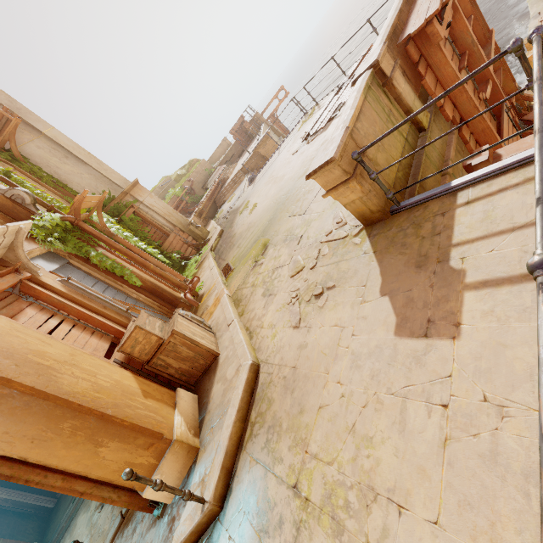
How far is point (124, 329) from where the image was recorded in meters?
5.91

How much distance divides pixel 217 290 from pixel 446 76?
6797 millimetres

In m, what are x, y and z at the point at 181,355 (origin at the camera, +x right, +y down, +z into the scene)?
(-1.61, 1.50, 4.84)

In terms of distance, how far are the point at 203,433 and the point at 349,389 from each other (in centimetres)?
249

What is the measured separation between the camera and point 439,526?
163cm

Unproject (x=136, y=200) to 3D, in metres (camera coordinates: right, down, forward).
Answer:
(-6.77, -3.54, 13.58)

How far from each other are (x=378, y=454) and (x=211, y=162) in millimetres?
33138

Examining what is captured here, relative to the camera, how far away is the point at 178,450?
366cm

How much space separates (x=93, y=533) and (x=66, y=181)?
41.3ft

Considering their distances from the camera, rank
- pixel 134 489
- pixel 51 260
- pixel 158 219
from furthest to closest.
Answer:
pixel 158 219 > pixel 51 260 > pixel 134 489

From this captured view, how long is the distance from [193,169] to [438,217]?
26.0m

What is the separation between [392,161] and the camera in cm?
420

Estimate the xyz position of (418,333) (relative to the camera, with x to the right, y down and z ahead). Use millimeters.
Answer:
(1312, 556, 2420)

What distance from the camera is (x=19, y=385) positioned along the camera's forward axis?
117 inches

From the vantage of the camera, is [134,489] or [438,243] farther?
[134,489]

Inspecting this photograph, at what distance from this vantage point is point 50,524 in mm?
6457

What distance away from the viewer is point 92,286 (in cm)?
692

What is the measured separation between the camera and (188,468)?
12.2ft

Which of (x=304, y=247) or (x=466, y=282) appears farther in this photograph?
(x=304, y=247)

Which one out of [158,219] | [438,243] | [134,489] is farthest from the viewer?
[158,219]

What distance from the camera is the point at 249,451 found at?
3.22 m

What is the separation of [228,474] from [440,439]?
248 centimetres

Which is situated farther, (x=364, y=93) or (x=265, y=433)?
(x=364, y=93)
